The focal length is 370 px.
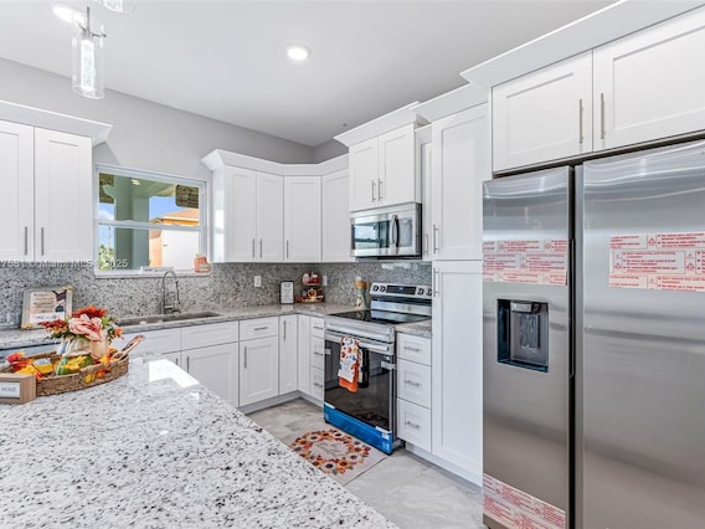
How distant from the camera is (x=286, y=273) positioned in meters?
4.27

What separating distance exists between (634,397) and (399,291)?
79.7 inches

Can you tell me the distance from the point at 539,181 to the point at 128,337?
2841mm

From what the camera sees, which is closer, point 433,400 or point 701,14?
point 701,14

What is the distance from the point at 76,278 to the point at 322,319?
1980mm

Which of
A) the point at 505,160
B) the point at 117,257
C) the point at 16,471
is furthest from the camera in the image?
the point at 117,257

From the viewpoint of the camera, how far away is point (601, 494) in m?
1.51

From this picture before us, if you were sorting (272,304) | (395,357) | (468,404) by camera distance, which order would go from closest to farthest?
(468,404)
(395,357)
(272,304)

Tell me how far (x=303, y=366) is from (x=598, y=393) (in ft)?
8.47

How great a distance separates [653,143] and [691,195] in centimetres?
27

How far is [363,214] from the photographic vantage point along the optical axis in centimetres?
312

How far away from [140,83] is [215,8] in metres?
1.29

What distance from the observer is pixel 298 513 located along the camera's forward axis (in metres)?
0.67

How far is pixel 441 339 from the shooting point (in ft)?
7.74

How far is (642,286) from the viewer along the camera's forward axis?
4.63 feet

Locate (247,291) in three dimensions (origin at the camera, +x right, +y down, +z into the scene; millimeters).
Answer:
(-1104, 283, 3965)

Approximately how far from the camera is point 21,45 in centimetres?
254

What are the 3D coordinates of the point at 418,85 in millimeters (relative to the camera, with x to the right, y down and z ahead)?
(533, -1425, 2923)

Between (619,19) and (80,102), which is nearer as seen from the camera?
(619,19)

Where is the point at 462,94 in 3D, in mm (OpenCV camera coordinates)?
(652, -1000, 2160)

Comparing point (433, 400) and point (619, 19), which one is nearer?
point (619, 19)

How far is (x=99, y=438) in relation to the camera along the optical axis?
974mm

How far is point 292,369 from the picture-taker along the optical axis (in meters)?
3.60
